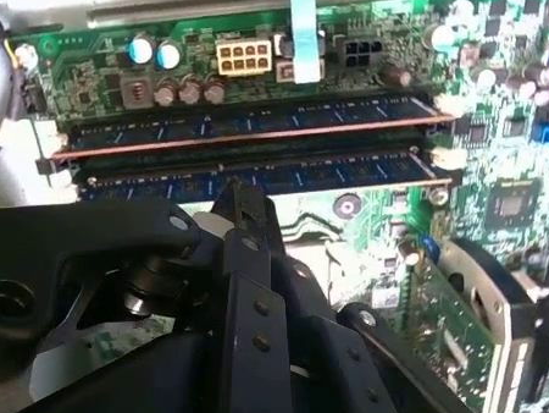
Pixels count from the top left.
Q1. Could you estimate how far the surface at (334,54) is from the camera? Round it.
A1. Looks like 18 cm.

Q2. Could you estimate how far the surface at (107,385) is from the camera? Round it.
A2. Looks like 7 cm.

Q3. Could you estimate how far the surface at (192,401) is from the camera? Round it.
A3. Looks like 7 cm.

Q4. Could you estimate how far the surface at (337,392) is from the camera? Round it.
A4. Looks like 8 cm.

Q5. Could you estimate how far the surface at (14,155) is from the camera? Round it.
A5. Looks like 19 cm.

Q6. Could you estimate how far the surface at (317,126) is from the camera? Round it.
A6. Looks like 16 cm.

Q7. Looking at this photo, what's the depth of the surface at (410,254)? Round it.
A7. It's 22 cm away.

